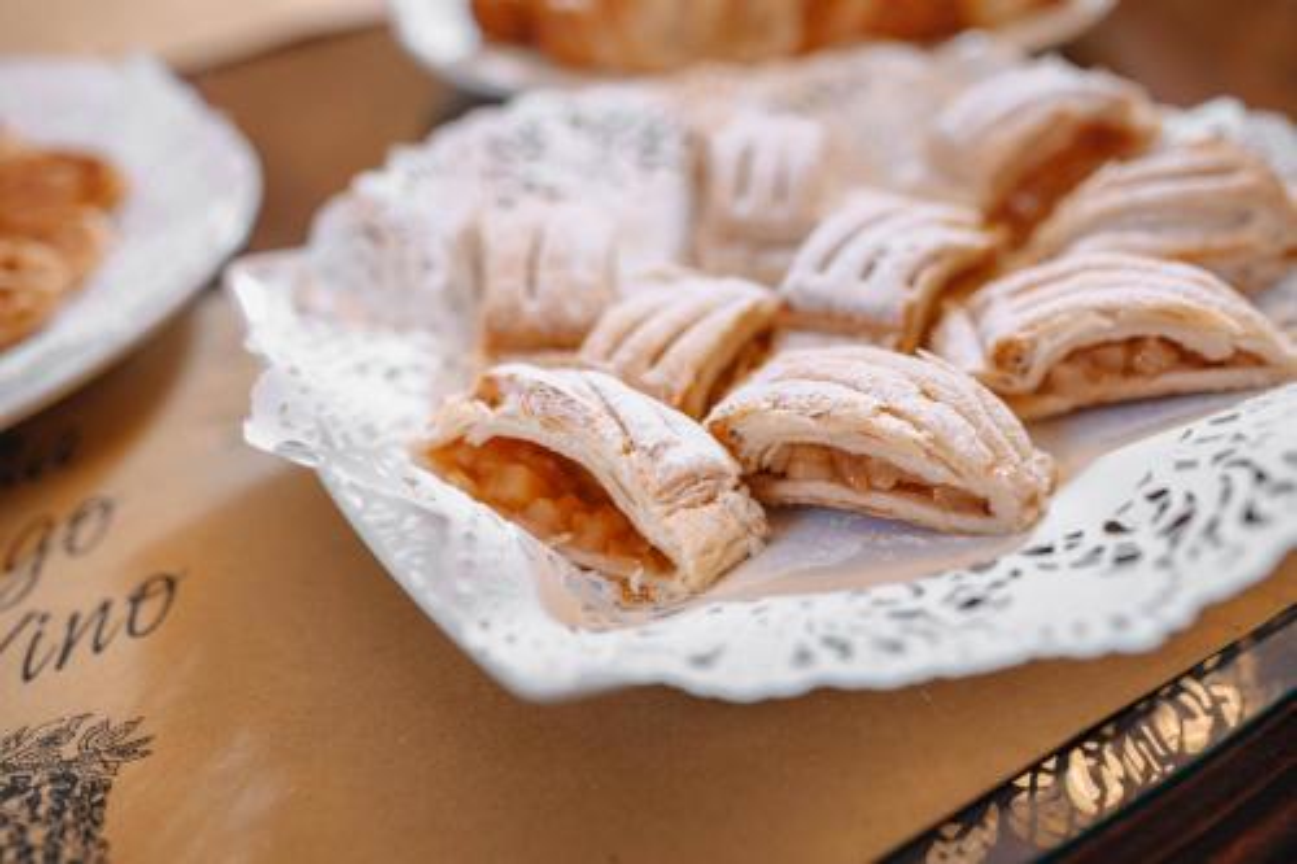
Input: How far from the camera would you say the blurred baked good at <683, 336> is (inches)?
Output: around 20.2 in
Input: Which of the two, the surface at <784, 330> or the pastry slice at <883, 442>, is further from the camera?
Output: the surface at <784, 330>
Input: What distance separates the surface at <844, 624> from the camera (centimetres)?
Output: around 41.5 cm
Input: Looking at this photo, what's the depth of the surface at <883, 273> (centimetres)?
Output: around 53.0 cm
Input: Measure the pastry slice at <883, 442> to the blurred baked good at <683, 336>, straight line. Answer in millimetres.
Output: around 77 mm
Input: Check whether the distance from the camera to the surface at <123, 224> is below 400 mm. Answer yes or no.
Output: no
